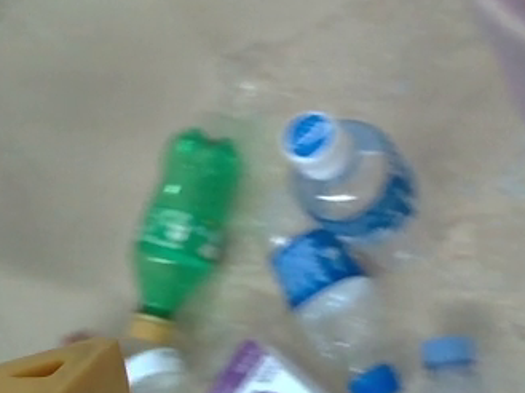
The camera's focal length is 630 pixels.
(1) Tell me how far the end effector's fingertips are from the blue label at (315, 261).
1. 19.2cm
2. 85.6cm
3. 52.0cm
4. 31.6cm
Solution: 4. 31.6cm
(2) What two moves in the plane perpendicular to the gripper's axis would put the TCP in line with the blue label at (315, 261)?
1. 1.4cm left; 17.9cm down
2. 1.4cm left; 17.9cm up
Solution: 1. 1.4cm left; 17.9cm down
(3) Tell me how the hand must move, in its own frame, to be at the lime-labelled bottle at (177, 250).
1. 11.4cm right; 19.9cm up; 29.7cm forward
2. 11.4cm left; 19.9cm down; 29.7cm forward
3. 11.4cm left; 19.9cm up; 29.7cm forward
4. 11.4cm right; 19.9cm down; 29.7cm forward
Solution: 2. 11.4cm left; 19.9cm down; 29.7cm forward
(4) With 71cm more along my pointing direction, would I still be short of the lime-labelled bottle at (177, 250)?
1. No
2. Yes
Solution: 1. No
